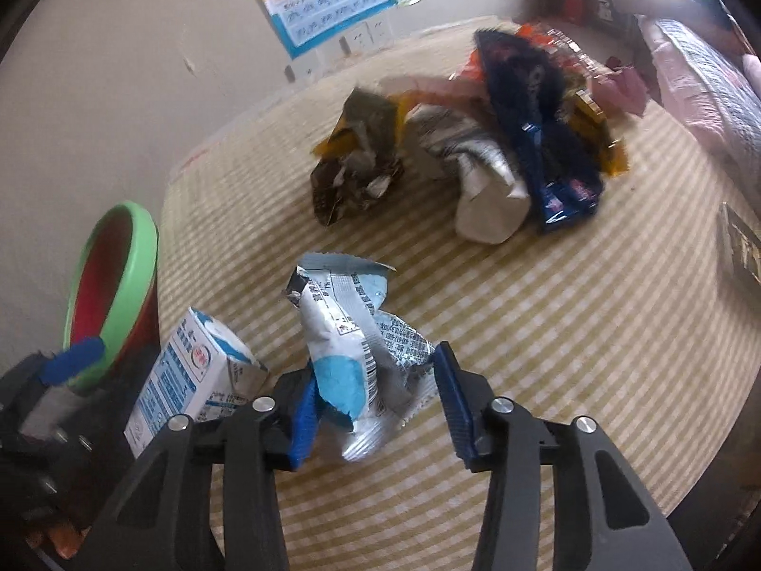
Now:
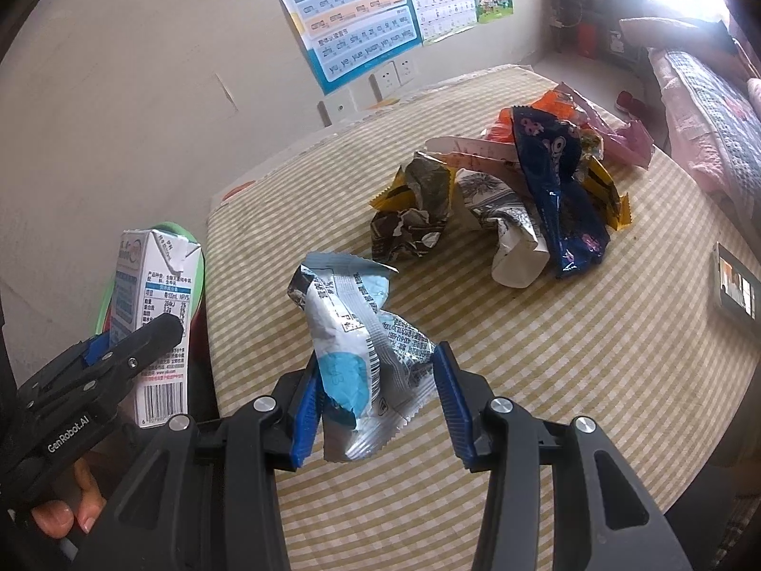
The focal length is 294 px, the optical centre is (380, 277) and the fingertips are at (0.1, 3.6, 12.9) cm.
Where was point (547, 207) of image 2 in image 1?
[525, 145]
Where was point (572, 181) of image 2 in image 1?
[555, 121]
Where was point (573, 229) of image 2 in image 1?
[559, 174]
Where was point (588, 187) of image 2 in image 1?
[575, 127]
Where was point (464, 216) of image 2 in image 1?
[421, 160]
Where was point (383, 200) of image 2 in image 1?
[325, 146]
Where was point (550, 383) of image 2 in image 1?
[534, 363]
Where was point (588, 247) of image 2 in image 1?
[578, 195]
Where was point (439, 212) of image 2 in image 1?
[390, 154]
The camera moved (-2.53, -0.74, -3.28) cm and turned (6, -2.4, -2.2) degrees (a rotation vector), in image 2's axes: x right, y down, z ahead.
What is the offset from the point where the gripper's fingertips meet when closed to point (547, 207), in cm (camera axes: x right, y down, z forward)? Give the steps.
In image 1: (525, 145)
Lens distortion: too large to triangulate
Depth by eye ≈ 16.7 cm
Right of the camera ≈ 11.0 cm
Down from the camera ≈ -4.6 cm
From the fingertips = (right, down, depth) − fingertips = (11.0, -4.6, 16.7) − (0.1, 3.6, 12.9) = (10.9, -8.2, 3.8) cm
Between the fingers? no
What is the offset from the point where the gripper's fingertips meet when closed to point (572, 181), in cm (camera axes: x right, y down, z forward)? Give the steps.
In image 1: (555, 121)
Lens distortion: too large to triangulate
Depth by eye ≈ 17.9 cm
Right of the camera ≈ 14.6 cm
Down from the camera ≈ -7.2 cm
From the fingertips = (right, down, depth) − fingertips = (14.6, -7.2, 17.9) − (0.1, 3.6, 12.9) = (14.5, -10.8, 5.0) cm
Between the fingers? no
